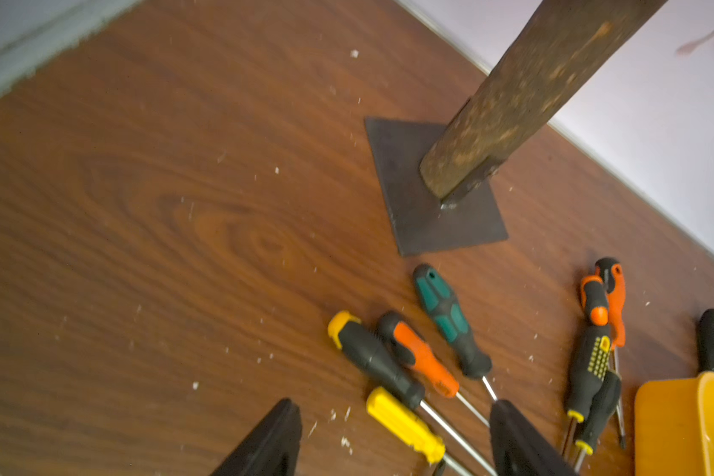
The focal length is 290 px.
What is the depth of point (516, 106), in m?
0.21
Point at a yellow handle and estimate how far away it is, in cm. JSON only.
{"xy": [401, 425], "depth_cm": 21.0}
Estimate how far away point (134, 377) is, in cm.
17.2
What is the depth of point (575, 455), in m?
0.28
